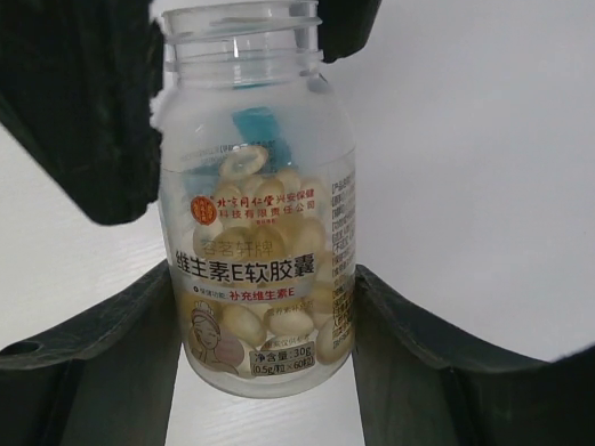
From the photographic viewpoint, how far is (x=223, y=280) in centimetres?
9.9

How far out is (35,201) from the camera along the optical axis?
30.4 centimetres

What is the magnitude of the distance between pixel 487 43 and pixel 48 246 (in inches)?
13.90

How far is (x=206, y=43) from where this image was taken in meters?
0.090

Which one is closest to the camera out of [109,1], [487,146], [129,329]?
[109,1]

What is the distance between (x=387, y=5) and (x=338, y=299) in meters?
0.291

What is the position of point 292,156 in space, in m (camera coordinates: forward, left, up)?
(0.095, 0.001, 0.014)

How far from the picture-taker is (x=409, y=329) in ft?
0.294

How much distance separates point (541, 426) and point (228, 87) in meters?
0.078

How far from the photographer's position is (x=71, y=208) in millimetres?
306

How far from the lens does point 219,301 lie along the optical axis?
0.333 ft

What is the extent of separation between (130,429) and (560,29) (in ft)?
1.296

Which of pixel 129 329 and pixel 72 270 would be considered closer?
pixel 129 329

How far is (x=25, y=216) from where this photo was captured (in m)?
0.303

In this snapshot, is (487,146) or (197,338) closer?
(197,338)

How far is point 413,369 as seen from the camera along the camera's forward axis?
0.247 feet

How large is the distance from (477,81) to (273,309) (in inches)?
11.86

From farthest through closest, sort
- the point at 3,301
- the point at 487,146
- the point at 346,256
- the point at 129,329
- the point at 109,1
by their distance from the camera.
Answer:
the point at 487,146 → the point at 3,301 → the point at 346,256 → the point at 129,329 → the point at 109,1

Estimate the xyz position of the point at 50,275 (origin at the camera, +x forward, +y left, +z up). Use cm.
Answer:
(30.3, 17.3, -3.7)

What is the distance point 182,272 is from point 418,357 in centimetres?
5.8

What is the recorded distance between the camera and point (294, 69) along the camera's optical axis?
0.097m

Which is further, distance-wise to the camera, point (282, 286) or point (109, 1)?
point (282, 286)

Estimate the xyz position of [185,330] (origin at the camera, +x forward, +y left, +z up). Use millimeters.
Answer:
(116, 29, -28)
